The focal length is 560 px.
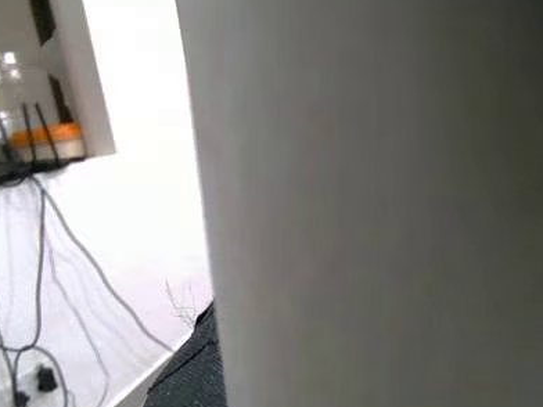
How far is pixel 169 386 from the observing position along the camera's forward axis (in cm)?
7.8

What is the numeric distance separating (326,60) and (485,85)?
0.01 m

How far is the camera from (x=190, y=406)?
0.07m

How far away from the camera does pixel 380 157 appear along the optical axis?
42 millimetres

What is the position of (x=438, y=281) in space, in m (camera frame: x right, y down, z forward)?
(0.014, 0.006, 0.044)

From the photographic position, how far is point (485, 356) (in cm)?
4.6

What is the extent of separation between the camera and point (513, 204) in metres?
0.04

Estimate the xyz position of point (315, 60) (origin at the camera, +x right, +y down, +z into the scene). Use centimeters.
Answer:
(0.3, -1.1, 4.2)

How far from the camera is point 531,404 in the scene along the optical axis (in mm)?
47

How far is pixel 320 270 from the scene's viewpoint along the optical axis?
47mm

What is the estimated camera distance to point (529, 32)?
3.8 centimetres

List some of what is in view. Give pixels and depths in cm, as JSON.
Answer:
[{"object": "leg", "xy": [448, 208], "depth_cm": 4.2}]

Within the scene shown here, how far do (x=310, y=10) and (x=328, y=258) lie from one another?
0.02 metres
